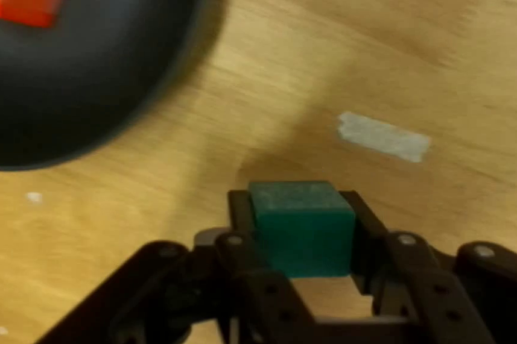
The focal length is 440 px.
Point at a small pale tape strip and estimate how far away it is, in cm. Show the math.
Location: (384, 137)
Edge pixels: (337, 123), (426, 151)
Size in pixels = √((426 − 337)² + (151 − 123)²) = 93 px
Real size ≈ 4.2 cm
Distance = focal length × real size / size in pixels = 440 × 4.2 / 93 = 19.9 cm
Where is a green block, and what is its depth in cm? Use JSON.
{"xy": [306, 241], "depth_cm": 14.7}
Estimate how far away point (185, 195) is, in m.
0.226
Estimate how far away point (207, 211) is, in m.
0.227
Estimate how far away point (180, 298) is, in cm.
11.5
